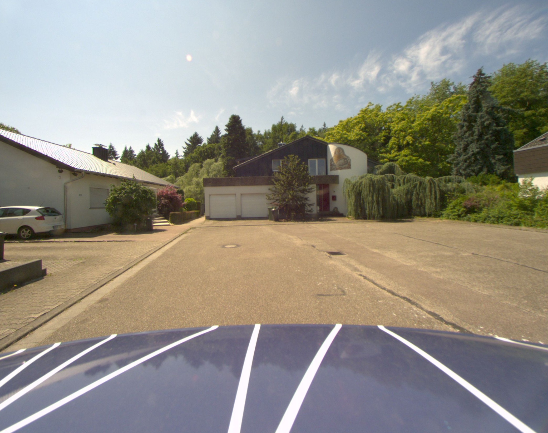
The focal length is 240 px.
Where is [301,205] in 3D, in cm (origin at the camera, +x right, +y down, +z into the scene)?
(209, -88, 1912)

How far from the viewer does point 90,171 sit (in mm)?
13585

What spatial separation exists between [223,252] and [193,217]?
1951 centimetres

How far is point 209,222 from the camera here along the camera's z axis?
62.8 feet

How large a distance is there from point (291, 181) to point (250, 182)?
3.82 m

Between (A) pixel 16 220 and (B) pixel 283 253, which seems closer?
(B) pixel 283 253

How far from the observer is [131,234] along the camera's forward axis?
1301 cm

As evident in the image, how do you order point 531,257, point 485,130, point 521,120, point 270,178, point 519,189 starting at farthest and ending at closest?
1. point 521,120
2. point 485,130
3. point 270,178
4. point 519,189
5. point 531,257

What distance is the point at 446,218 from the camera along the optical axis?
1663 cm

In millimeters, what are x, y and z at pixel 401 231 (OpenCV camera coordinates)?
(6369, 718, 12607)

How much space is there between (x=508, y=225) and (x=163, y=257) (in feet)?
52.6

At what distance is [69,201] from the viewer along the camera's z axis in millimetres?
12643

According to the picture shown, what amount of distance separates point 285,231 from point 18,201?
49.6ft

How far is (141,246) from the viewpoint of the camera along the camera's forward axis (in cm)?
958

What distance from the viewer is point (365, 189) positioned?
1693 centimetres

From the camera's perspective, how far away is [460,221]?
1546cm

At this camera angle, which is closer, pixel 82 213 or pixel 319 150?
pixel 82 213

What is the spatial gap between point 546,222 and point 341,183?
39.2ft

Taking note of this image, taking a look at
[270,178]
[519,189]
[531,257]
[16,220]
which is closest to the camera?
[531,257]

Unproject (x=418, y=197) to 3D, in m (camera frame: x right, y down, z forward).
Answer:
(10.72, -1.48, 18.74)

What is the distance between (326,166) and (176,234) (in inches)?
593

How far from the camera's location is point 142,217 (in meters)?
13.4

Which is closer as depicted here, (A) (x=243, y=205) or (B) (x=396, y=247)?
(B) (x=396, y=247)
